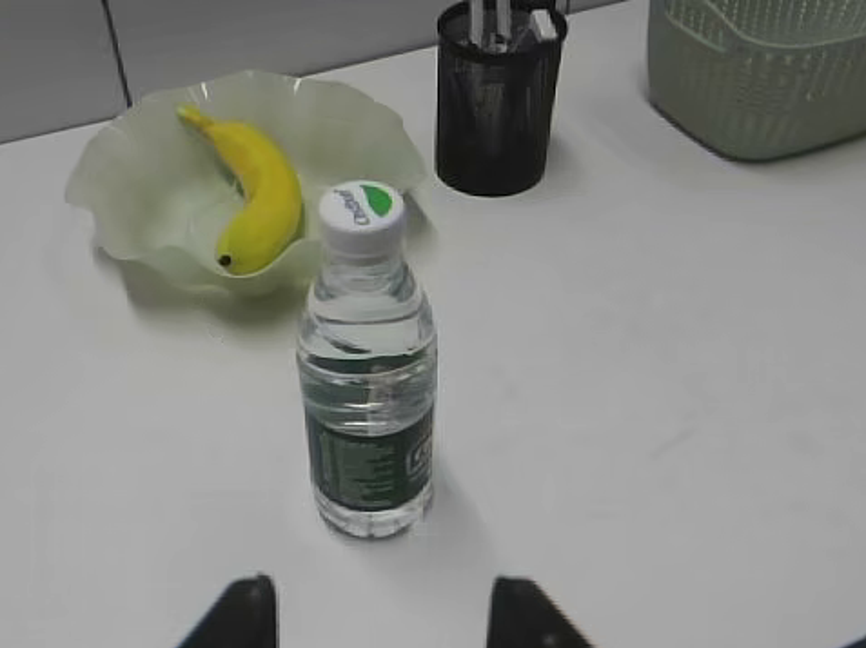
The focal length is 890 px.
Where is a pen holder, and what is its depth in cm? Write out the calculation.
Position in the image: (494, 89)
Edge pixels: (438, 96), (553, 98)
Size in pixels = √((553 - 438)² + (98 - 96)²) = 115 px
True size ≈ 7.3 cm
Depth = focal length × true size / size in pixels = 890 × 7.3 / 115 = 56.5 cm
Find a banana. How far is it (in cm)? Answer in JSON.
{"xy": [264, 225], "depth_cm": 51.6}
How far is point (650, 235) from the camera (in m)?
0.573
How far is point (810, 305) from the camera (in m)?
0.521
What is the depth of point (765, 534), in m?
0.418
